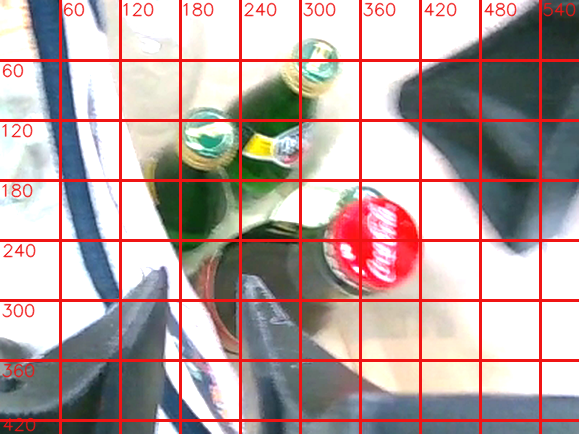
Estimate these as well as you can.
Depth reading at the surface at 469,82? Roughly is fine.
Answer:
173 millimeters.
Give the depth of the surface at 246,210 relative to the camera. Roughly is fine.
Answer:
424 millimeters.
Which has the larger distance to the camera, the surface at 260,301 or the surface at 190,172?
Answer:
The surface at 190,172.
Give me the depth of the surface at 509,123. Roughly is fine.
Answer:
162 millimeters.
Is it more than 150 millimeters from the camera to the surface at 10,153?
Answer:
Yes.
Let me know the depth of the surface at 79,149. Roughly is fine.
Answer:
262 millimeters.
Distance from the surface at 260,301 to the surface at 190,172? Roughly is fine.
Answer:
172 millimeters.
